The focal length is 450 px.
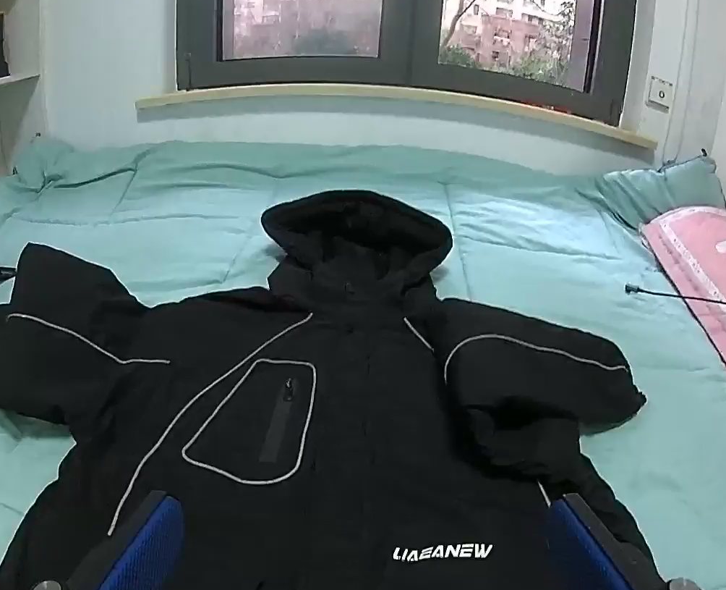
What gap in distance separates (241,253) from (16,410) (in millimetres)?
430

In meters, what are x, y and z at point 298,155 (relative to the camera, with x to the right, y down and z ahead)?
(-0.149, -0.330, 1.004)

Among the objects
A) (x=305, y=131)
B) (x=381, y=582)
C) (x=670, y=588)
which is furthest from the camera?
(x=305, y=131)

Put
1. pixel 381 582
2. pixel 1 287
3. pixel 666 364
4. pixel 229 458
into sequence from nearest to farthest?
pixel 381 582
pixel 229 458
pixel 666 364
pixel 1 287

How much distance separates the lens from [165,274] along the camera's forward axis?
626mm

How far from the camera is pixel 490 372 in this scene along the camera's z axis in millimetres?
367

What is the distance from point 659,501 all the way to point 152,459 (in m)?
0.47

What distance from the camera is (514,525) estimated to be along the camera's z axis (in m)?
0.30

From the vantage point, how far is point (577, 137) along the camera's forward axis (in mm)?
994

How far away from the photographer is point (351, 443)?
14.89 inches

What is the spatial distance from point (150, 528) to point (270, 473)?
274 mm

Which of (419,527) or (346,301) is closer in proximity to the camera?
(419,527)

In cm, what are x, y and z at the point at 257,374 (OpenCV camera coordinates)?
(-11.1, 8.1, 45.3)

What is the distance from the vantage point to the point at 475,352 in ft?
1.30

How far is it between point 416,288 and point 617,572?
1.756 feet

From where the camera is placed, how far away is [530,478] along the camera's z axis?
341 mm

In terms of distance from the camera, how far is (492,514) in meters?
0.30

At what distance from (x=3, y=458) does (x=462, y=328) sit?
49.6cm

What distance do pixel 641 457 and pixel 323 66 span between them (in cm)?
107.8

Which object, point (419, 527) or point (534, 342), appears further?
point (534, 342)

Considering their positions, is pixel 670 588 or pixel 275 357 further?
pixel 275 357

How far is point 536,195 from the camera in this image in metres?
0.95

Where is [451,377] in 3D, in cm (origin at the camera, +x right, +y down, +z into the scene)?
(7.8, 7.2, 38.4)
